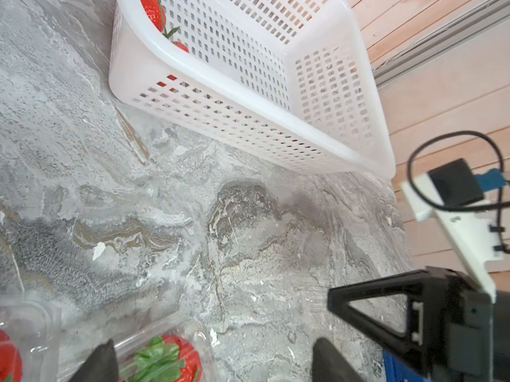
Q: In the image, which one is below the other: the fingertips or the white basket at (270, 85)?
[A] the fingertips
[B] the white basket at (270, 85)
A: A
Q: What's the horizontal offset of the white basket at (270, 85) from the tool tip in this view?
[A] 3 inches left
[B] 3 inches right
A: B
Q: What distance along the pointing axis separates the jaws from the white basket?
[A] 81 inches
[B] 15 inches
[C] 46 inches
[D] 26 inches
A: B
